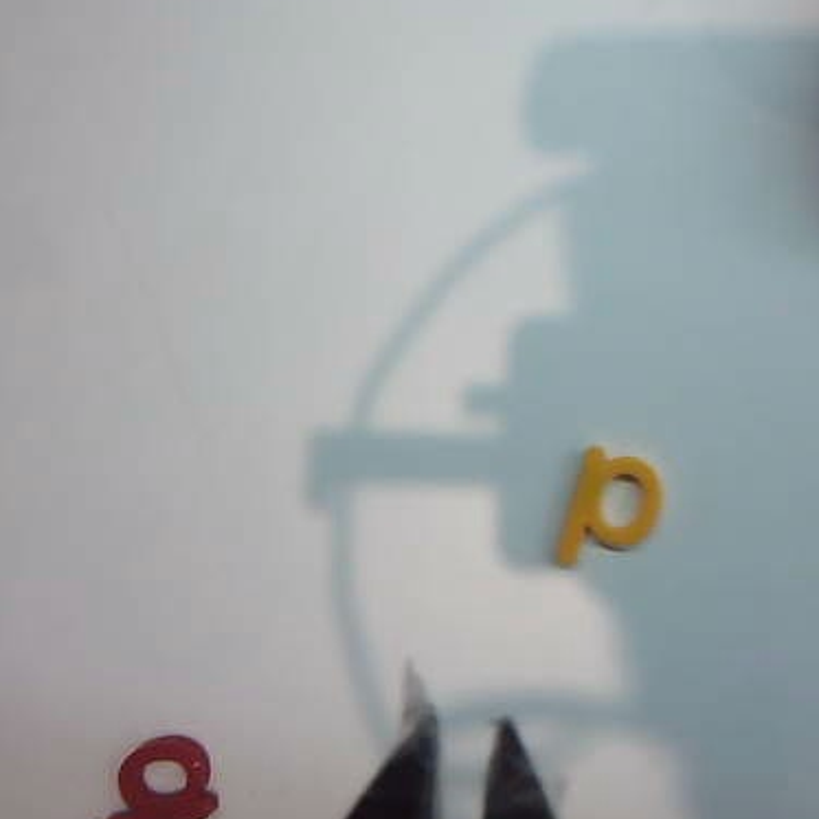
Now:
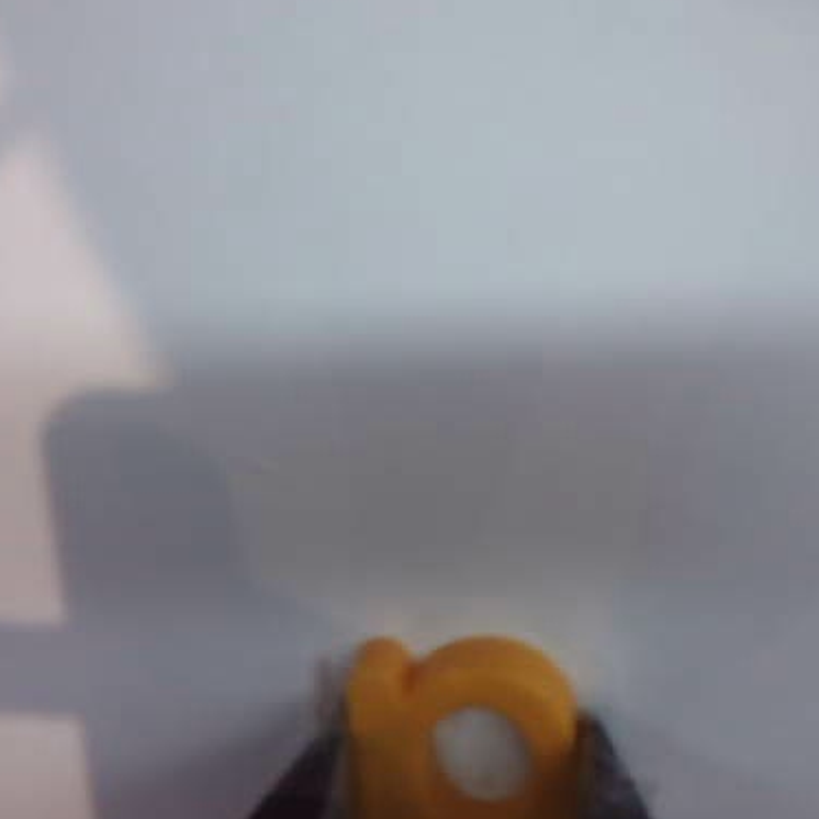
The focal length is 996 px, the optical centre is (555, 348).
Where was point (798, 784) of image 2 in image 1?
[718, 547]
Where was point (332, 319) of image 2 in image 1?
[590, 323]
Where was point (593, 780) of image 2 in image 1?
on the gripper
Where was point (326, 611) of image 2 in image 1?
[554, 433]
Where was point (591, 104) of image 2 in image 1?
[696, 271]
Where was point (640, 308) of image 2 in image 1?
[697, 342]
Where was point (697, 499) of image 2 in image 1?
[703, 417]
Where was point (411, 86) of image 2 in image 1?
[639, 253]
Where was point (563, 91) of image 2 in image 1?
[687, 265]
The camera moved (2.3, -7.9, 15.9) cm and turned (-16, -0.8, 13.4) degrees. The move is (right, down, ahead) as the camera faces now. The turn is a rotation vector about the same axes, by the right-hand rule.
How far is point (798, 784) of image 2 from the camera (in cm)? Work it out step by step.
Match in image 1: (718, 547)
Lens distortion: small
Corrected for the turn = (718, 547) rotated by (16, 0.8, -13.4) degrees = (739, 224)
Parallax in y = 224 - 784 = -560 px
Pixels from centre = 224 - 348 = -124 px
Depth = (focal length · move down - pixels from centre · move ahead) / parallax = (996 · (-7.9) - (-124) · 15.9) / (-560) = (-7868.4 - (-1971.6)) / (-560) = -5896.8 / (-560) = 10.5 cm
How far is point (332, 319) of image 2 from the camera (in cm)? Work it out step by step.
Match in image 1: (590, 323)
Lens distortion: small
Corrected for the turn = (590, 323) rotated by (16, 0.8, -13.4) degrees = (565, 28)
Parallax in y = 28 - 319 = -291 px
Pixels from centre = 28 - 348 = -320 px
Depth = (focal length · move down - pixels from centre · move ahead) / parallax = (996 · (-7.9) - (-320) · 15.9) / (-291) = (-7868.4 - (-5088)) / (-291) = -2780.4 / (-291) = 9.6 cm
